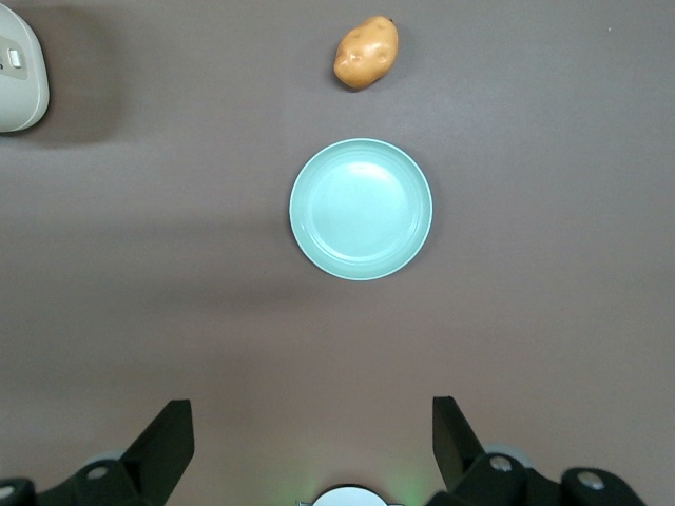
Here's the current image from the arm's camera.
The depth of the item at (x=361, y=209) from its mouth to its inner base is 0.4 in.
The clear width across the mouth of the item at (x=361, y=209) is 7.2 in.
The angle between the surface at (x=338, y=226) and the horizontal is 1°.
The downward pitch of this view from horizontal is 77°.
